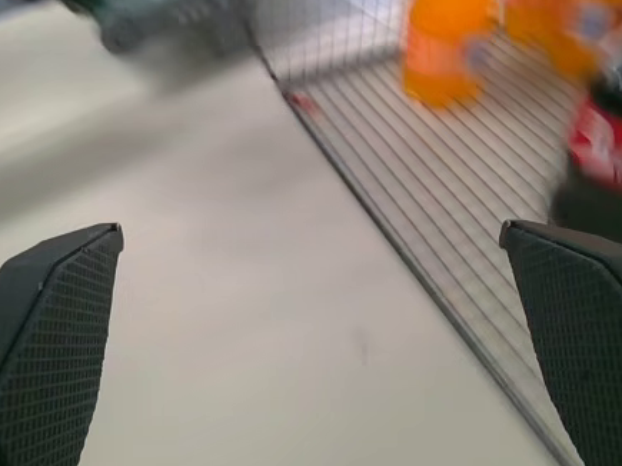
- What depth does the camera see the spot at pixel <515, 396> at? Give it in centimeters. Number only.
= 28.0
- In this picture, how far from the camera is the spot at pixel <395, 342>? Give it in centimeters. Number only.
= 30.1
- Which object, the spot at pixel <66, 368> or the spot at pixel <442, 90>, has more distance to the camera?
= spot at pixel <442, 90>
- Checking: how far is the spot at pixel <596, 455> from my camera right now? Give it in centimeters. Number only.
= 7.8
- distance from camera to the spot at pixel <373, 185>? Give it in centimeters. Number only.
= 38.2
